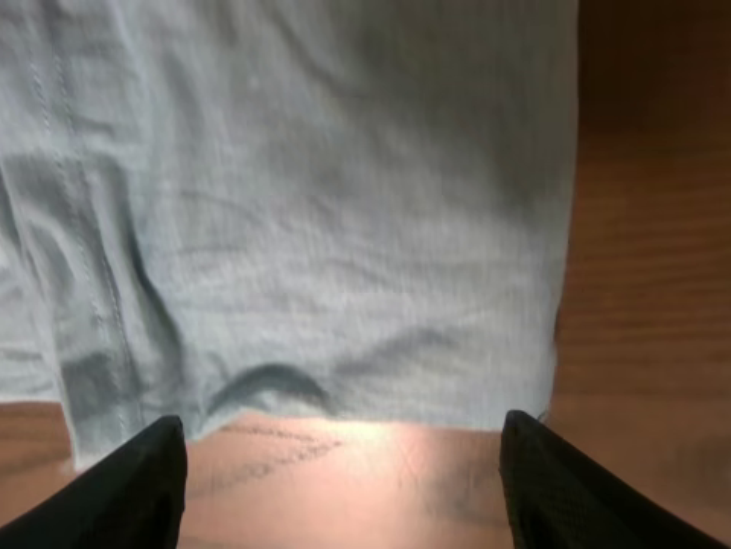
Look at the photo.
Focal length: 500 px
(1) How far off is the point at (160, 246) from whoever took this picture? Tell me briefly.
Solution: It's 0.154 m away.
(2) quick q: the point at (541, 461) under 0.04 m from the cam? Yes or no?
Solution: no
(3) Please report the distance between the lens and the point at (724, 162). Tell me briefly.
Solution: 0.159 m from the camera.
(4) The point at (606, 374) to the point at (565, 285), how far? Tell me briefly.
Solution: approx 0.039 m
(5) Is the point at (606, 374) less than 0.4 m out from the lens? Yes or no?
Solution: yes
(6) The point at (727, 72) and the point at (541, 461): distance? Tell me briefly.
Solution: It comes to 0.140 m.
(7) What's the length of the vector from the point at (25, 371) to the point at (724, 162)? Tell me briefly.
Solution: Approximately 0.262 m.
